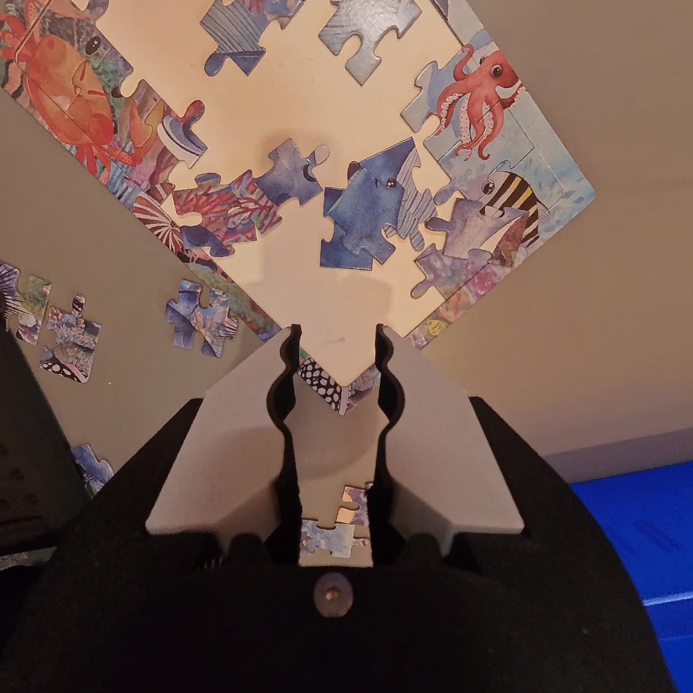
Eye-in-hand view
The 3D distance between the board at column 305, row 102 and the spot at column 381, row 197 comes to 6.9 cm.
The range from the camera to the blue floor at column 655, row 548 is 19.3 cm.
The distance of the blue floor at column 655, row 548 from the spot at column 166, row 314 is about 33.0 cm.
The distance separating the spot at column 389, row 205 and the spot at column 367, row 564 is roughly 28.0 cm.
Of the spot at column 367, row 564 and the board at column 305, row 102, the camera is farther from the spot at column 367, row 564.
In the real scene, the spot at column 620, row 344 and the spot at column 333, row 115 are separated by 24.2 cm, point to point.
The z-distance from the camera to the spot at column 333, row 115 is 20.5 cm.
